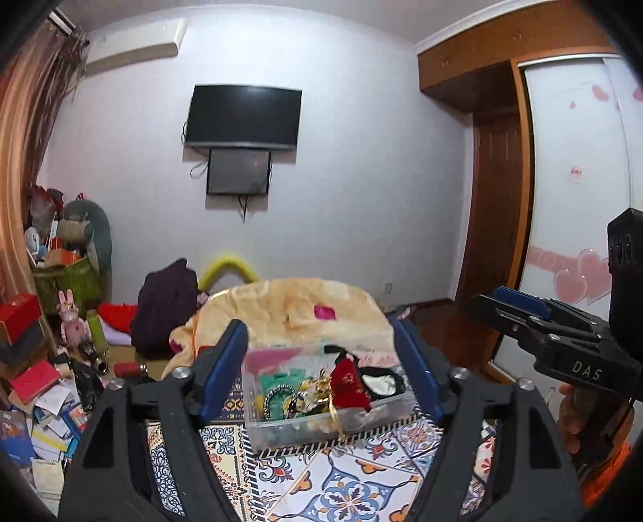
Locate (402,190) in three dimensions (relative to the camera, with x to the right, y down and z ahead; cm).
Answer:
(65.0, -55.7, 188.4)

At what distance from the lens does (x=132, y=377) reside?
56.0 centimetres

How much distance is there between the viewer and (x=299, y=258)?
1.753m

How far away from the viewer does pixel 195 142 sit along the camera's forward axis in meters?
1.265

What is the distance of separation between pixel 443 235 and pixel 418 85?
144.0 cm

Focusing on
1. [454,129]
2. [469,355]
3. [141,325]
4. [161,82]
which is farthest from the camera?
[454,129]

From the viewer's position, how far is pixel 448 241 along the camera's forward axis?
2195 mm

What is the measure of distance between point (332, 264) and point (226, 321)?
1.134m

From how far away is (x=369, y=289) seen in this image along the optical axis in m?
2.015

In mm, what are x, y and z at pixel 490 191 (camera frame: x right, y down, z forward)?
(1548, -623, 1828)

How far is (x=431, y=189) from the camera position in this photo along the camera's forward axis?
198.0cm

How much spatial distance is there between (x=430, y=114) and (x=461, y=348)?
2.015 meters

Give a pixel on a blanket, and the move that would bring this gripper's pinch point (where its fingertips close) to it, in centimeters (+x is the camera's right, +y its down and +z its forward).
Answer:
(297, 309), offset (-8.8, 15.0, 75.9)

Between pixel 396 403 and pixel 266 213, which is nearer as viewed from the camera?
pixel 396 403

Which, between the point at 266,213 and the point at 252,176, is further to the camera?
the point at 266,213

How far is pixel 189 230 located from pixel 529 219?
2.087m

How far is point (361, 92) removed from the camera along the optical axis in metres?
1.567

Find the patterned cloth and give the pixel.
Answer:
[342,482]

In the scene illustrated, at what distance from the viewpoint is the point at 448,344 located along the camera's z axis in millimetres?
1662
